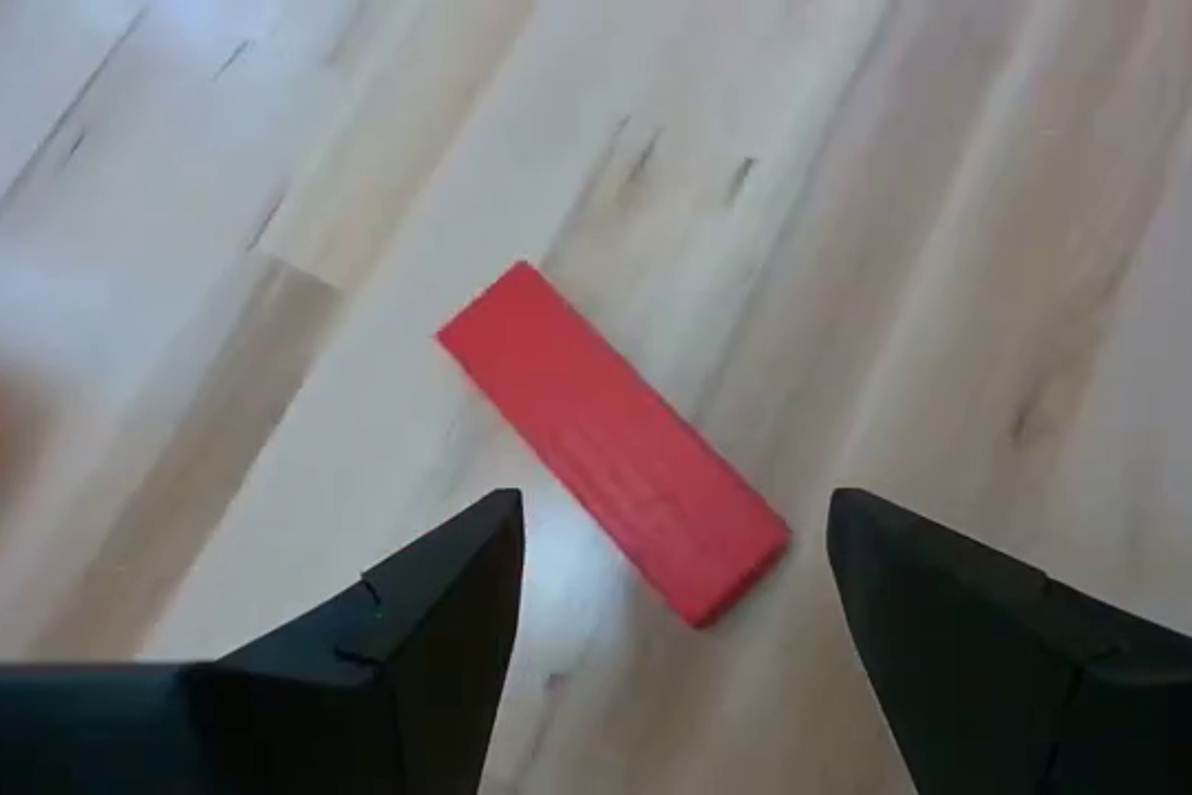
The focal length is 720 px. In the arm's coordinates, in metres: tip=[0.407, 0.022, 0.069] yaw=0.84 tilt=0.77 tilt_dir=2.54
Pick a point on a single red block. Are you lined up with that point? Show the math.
Single red block: pixel (608, 467)
Going straight down, the gripper lands at: (684, 578)
Gap right in the picture ≈ -0.016 m
Gap up in the picture ≈ 0.024 m
Picture right, in the arm's axes = (cos(yaw), sin(yaw)) = (cos(0.84), sin(0.84)) = (0.667, 0.745)
Picture up, in the arm's axes = (-sin(yaw), cos(yaw)) = (-0.745, 0.667)
Move = gap right × picture right + gap up × picture up = -0.016 × (0.667, 0.745) + 0.024 × (-0.745, 0.667) = (-0.029, 0.004) m
Target = tip + move = (0.407, 0.022) + (-0.029, 0.004) = (0.378, 0.026) m
Length of the move = √((-0.029)² + 0.004²) = 0.029 m
Lined up (within 0.02 m)? 0.029 ≥ 0.02, so no
